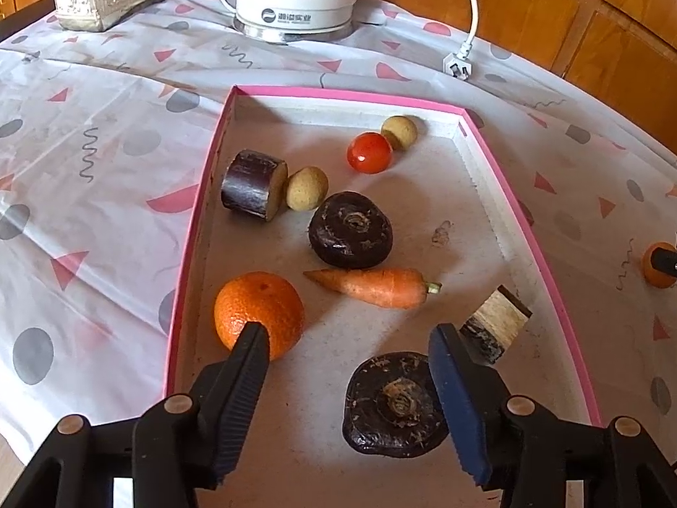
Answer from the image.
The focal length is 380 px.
Would a person carrying the orange seen at 263,297 over to the red tomato seen at 369,153 have to move it toward the right or the left side of the photo?
right

Against the orange seen at 263,297, is the red tomato seen at 369,153 nearer to or farther from the camera? Reply closer or farther.
farther

Is the width of the small yellow-green fruit seen at 307,186 larger than 2.1in?
nope

